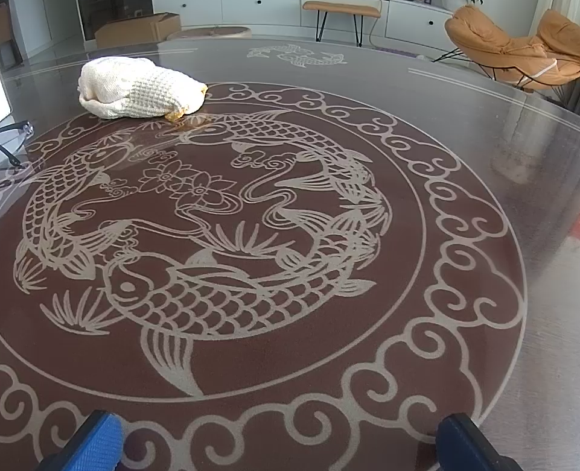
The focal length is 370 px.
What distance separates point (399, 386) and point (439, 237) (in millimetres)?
84

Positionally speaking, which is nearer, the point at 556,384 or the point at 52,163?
the point at 556,384

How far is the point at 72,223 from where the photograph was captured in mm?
176

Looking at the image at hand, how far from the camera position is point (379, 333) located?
13.2 cm

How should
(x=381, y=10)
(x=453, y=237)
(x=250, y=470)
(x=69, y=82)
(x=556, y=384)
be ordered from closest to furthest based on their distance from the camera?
(x=250, y=470) < (x=556, y=384) < (x=453, y=237) < (x=69, y=82) < (x=381, y=10)

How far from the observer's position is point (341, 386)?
11.6 centimetres

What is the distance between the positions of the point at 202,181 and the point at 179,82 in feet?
0.345

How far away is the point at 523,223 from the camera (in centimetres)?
18.9

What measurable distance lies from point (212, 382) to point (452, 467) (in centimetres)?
8.3

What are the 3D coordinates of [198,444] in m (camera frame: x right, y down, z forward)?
(-0.029, 0.064, 0.099)

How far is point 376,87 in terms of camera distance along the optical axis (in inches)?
12.76

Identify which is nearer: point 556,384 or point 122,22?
point 556,384

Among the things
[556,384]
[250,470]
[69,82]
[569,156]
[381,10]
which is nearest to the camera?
[250,470]

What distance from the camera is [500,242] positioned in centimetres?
17.4

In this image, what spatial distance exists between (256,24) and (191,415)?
9.549ft

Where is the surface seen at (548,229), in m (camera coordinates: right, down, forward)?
(0.157, -0.012, 0.188)

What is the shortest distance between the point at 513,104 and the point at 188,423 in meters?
0.439

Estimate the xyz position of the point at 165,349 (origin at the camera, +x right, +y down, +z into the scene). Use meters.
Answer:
(-0.045, 0.040, 0.124)

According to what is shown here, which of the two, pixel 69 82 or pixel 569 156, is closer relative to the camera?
pixel 569 156

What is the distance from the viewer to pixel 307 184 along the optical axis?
0.199 m

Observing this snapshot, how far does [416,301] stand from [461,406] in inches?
1.84

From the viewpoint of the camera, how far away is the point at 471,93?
0.352m

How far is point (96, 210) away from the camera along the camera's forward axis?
0.602ft
